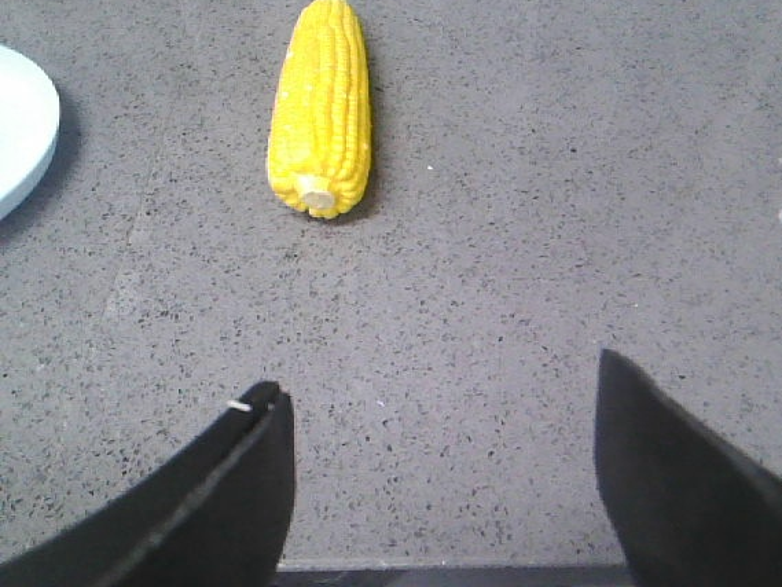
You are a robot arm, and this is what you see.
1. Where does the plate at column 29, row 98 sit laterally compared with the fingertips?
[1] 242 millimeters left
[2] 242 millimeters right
1
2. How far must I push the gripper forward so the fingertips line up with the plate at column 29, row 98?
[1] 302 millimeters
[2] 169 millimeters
1
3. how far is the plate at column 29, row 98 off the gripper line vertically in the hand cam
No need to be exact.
9 millimeters up
